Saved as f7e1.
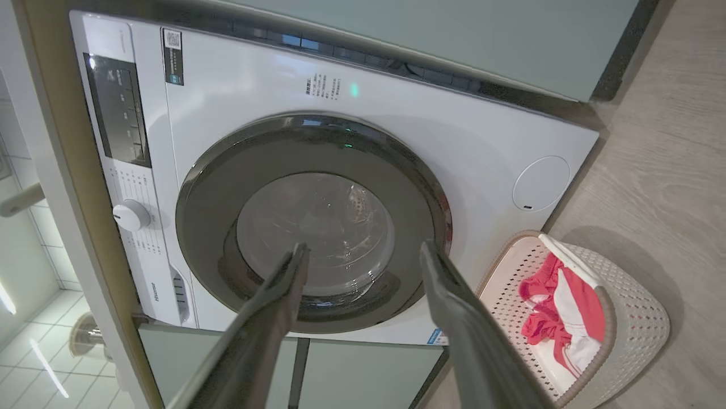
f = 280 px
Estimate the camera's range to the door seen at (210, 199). 44.5 cm
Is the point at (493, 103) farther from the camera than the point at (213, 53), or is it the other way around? the point at (493, 103)
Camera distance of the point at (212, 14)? 36.5 cm
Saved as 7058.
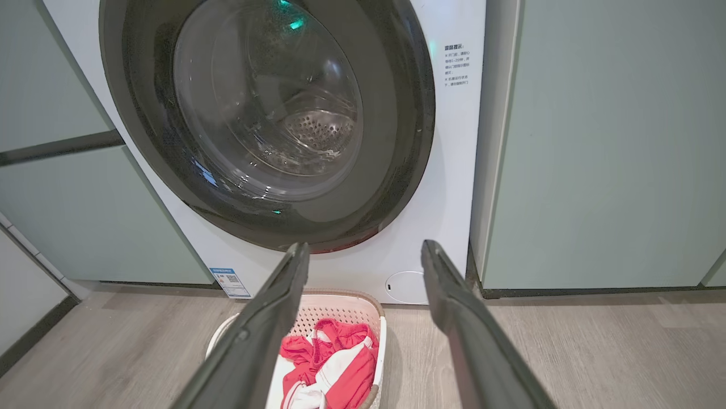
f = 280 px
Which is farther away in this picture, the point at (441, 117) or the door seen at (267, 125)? the door seen at (267, 125)
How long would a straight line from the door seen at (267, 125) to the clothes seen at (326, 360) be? 43.5 cm
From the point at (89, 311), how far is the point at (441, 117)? 118.3 cm
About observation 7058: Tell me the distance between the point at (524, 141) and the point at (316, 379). 50.6 cm
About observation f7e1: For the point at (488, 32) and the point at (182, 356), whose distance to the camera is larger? the point at (182, 356)
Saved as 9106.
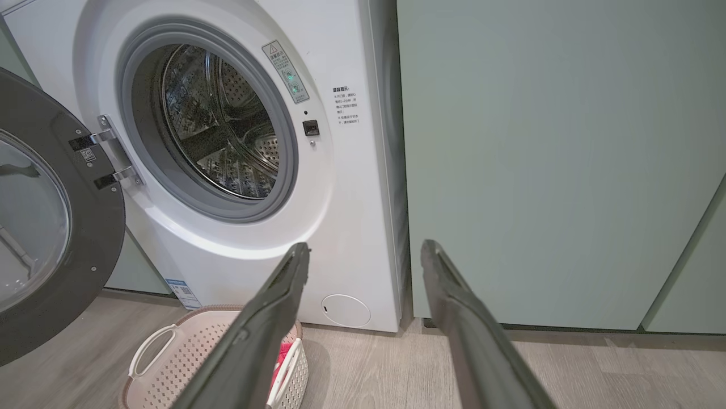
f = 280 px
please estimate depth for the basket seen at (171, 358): 54.3 cm
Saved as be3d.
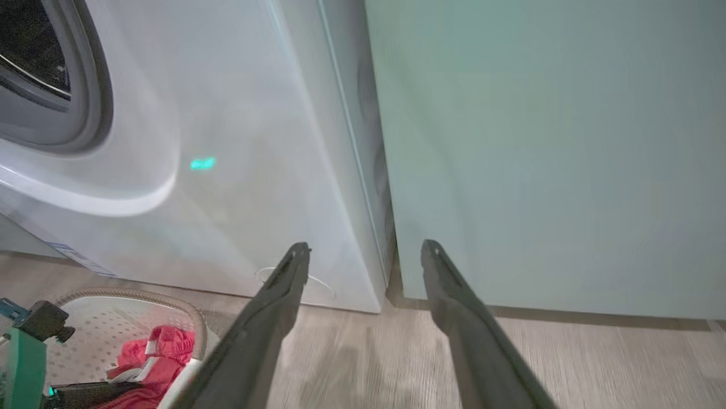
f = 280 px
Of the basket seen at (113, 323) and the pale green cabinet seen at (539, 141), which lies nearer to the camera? the pale green cabinet
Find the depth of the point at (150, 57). 16.9 cm
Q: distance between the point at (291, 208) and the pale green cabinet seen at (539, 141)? 18.5 cm
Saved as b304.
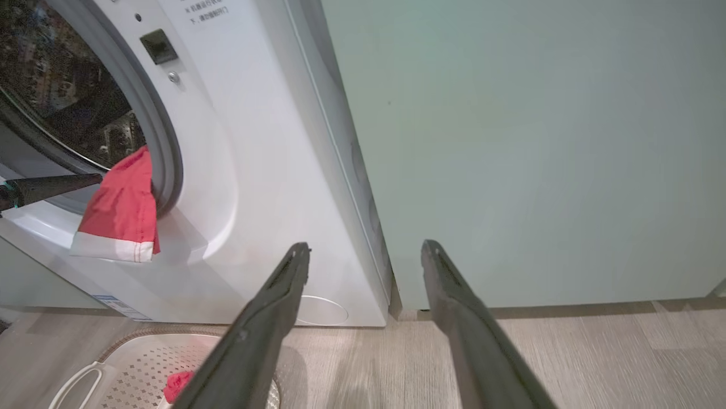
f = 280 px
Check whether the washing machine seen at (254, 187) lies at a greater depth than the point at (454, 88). yes
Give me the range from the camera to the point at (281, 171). 26.0 cm
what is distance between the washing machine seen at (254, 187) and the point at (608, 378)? 53.6 cm
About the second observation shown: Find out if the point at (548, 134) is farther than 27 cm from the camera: yes
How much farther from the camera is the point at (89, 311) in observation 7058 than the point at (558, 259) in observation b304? 53.5 cm
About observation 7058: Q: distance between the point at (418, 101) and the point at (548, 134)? 19.6 cm
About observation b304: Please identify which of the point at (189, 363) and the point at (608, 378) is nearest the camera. the point at (608, 378)
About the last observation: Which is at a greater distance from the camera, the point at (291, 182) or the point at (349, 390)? the point at (349, 390)
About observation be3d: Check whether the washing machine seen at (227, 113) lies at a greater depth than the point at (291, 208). no
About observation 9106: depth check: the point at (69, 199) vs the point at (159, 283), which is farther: the point at (159, 283)
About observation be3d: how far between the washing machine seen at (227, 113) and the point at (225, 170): 5.7 cm
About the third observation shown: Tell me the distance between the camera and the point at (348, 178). 42.9 cm
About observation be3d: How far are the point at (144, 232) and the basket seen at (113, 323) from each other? 19.6 cm
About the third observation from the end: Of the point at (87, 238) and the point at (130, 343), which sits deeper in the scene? the point at (130, 343)
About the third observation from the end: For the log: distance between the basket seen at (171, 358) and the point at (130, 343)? 33.3 cm
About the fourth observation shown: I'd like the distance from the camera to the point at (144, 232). 33.4 cm
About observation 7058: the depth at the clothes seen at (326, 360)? 51.8 cm
